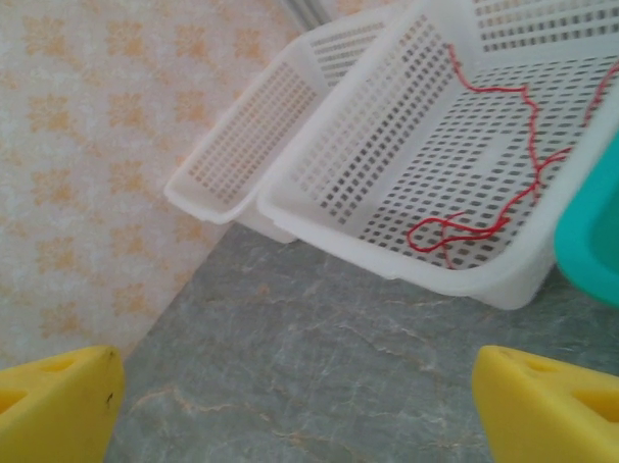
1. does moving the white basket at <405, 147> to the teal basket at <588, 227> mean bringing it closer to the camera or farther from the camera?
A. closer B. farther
A. closer
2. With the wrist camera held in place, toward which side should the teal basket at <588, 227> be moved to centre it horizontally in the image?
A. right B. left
B. left
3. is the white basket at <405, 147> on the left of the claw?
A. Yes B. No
B. No
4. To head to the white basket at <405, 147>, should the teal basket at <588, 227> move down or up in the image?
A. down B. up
B. up
